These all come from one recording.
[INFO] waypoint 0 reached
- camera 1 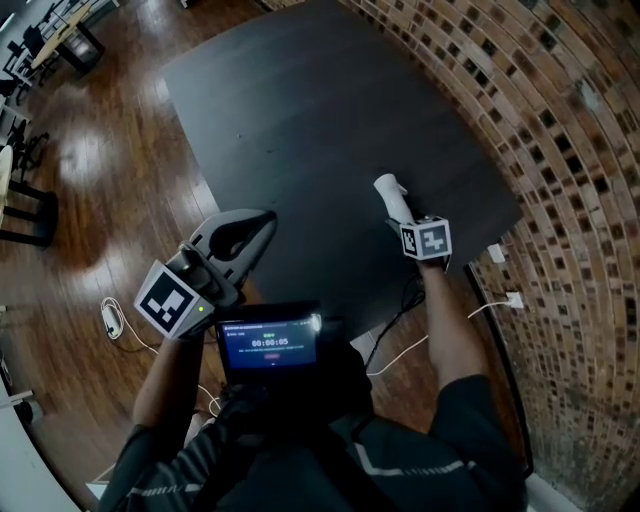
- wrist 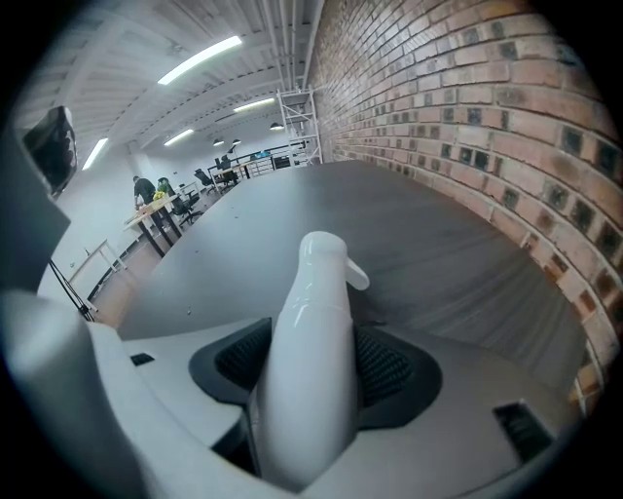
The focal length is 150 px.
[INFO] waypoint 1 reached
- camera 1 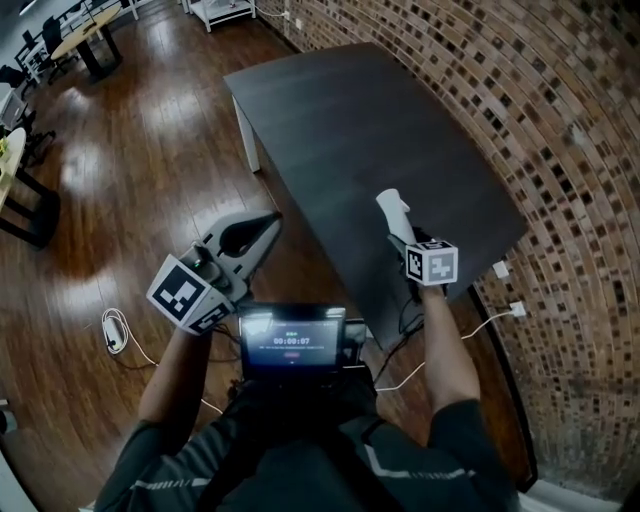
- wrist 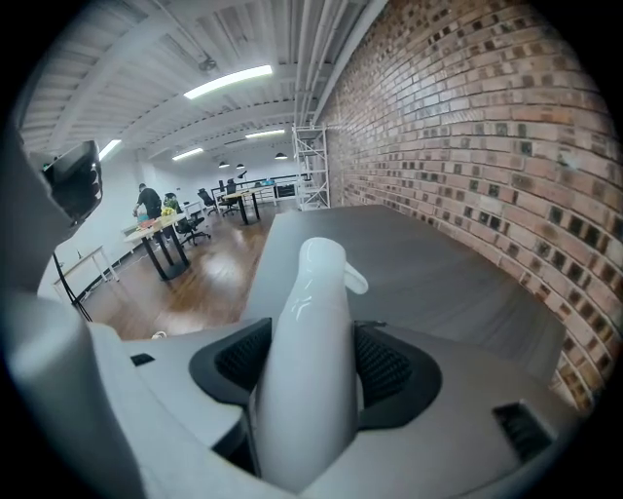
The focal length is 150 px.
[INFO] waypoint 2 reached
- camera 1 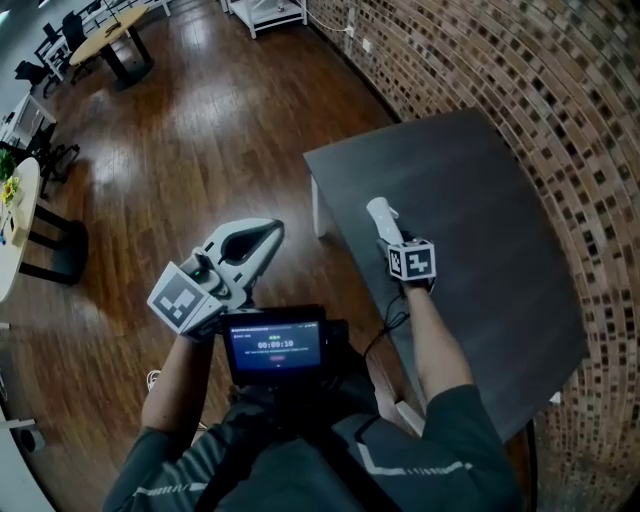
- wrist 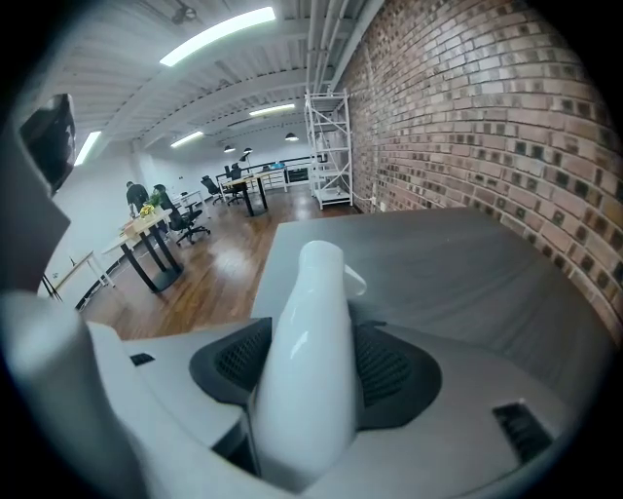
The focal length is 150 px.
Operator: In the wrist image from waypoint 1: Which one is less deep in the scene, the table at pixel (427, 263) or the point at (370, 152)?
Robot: table at pixel (427, 263)
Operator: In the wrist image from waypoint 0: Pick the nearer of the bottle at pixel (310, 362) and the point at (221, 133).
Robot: bottle at pixel (310, 362)
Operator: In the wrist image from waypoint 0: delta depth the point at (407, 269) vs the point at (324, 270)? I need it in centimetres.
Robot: 5.9
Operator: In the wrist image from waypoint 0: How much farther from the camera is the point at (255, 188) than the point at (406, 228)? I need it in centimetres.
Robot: 38.8
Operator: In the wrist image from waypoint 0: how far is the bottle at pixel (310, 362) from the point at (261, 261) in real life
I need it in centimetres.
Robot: 18.2
